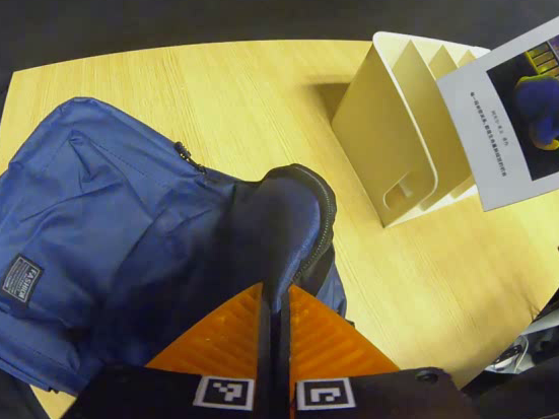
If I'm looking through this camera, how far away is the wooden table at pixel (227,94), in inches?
19.8 inches
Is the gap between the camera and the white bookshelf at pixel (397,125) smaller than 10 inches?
no
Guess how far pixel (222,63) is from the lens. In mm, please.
531 millimeters
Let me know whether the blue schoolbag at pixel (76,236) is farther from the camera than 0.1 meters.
yes
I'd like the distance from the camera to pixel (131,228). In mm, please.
282 millimeters
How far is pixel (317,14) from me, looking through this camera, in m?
0.521 meters
